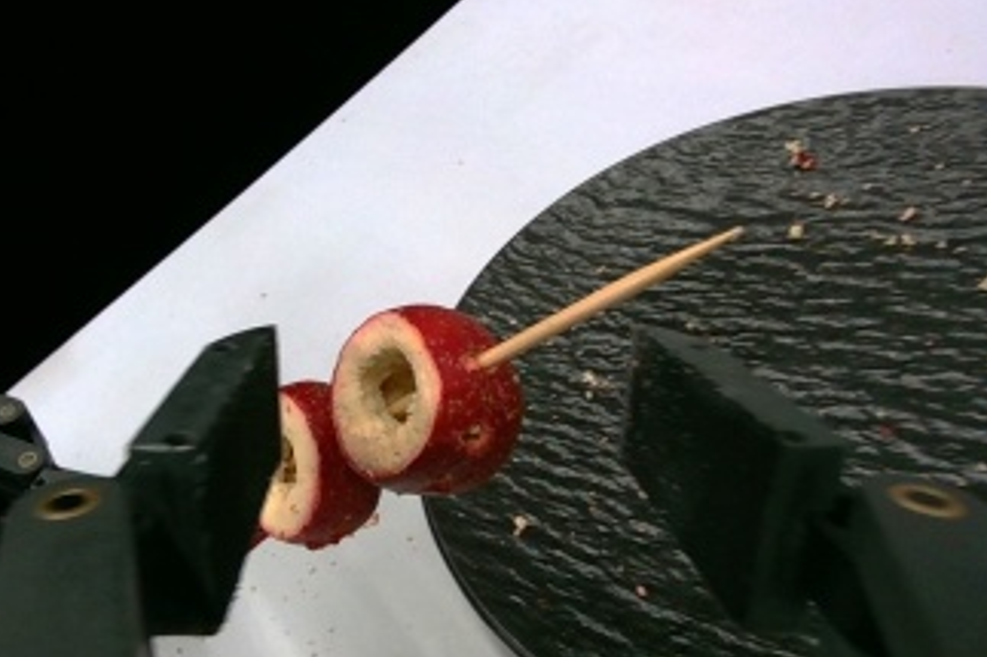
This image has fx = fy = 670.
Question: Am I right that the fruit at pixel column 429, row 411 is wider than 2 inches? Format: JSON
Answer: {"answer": false}

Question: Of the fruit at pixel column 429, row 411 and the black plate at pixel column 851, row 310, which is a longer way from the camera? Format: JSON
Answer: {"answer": "black plate"}

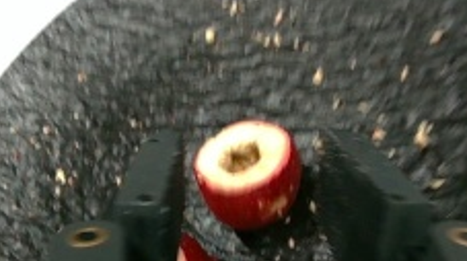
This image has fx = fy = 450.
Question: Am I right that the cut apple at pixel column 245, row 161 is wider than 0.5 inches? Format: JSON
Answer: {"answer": true}

